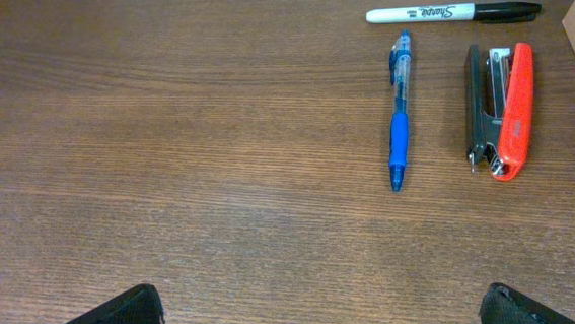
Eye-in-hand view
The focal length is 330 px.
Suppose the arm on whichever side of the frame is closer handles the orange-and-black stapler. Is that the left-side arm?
no

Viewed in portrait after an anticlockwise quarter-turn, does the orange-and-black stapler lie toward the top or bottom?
top

